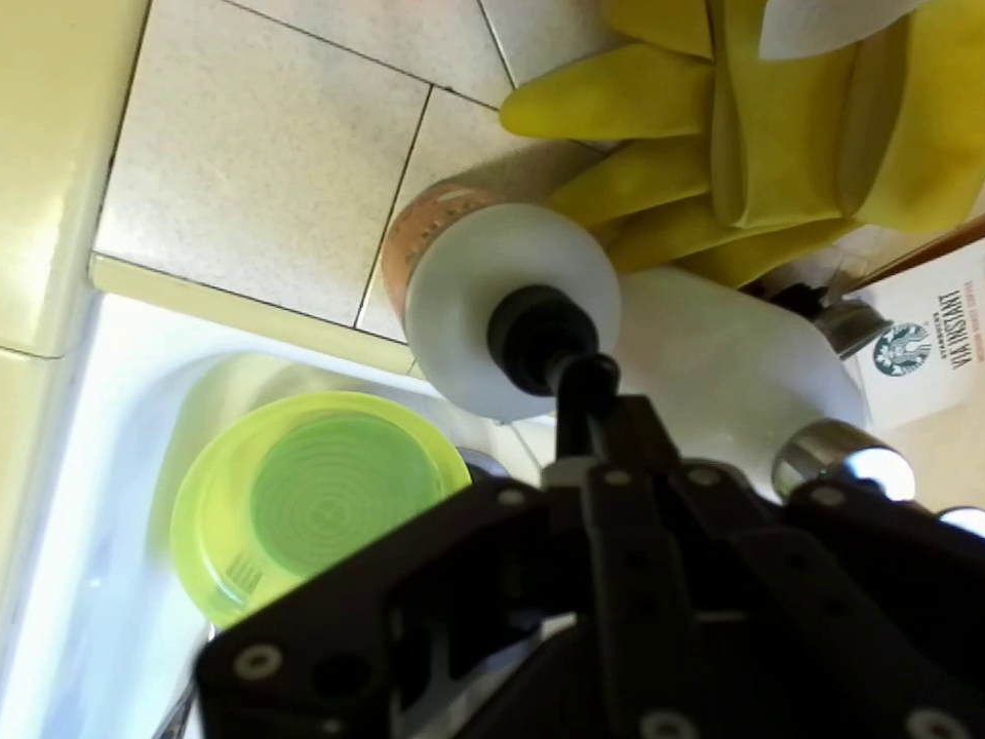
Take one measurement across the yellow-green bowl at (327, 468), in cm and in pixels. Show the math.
Real span ~ 17.0 cm
Edges: (173, 559), (416, 414)
Span in the image = sqrt((416 - 173)**2 + (559 - 414)**2) = 283 px
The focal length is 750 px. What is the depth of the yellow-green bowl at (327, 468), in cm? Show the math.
Distance from the camera = focal length * real span / span in the image = 750 * 17.0 / 283 = 45.1 cm
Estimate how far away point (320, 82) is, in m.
0.296
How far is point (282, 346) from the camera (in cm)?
33.3
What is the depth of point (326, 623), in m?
0.092
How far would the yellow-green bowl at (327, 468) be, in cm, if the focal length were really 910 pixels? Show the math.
Distance from the camera = focal length * real span / span in the image = 910 * 17.0 / 283 = 54.7 cm
